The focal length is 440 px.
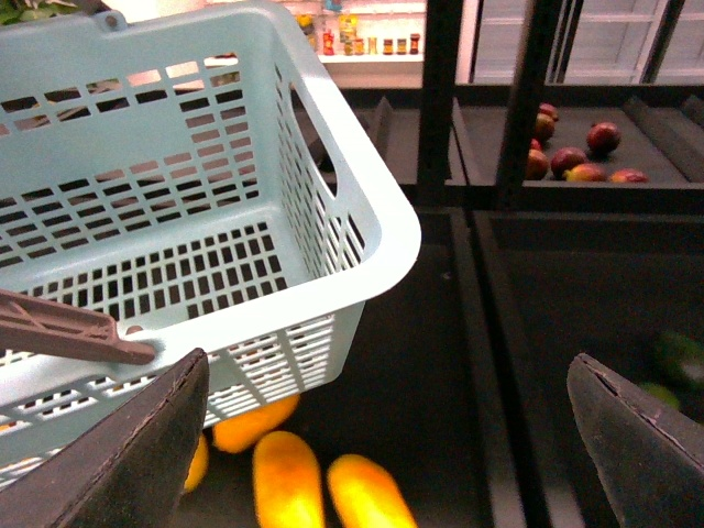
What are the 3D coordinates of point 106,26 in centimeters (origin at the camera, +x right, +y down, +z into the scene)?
(-17.3, -17.1, 30.5)

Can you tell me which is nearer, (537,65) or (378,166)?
(378,166)

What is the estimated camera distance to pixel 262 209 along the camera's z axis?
454 mm

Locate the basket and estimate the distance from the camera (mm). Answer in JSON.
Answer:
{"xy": [385, 248], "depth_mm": 190}

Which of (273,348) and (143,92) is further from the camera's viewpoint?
(143,92)

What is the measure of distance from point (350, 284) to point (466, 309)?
0.44 meters

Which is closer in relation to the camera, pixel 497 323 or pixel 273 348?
pixel 273 348

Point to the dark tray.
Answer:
(424,429)

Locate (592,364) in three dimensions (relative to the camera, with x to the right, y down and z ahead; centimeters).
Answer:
(5.2, 2.0, 9.3)

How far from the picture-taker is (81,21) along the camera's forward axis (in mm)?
300

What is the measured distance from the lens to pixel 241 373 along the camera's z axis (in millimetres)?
240

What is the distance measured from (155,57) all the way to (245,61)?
66 mm

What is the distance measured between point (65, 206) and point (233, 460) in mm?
287

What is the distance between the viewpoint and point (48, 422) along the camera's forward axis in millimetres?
201

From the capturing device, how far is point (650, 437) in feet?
0.25

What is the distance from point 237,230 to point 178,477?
379mm

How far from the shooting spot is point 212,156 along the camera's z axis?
1.309ft

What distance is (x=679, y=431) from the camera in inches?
2.88

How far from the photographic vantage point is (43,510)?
57 millimetres
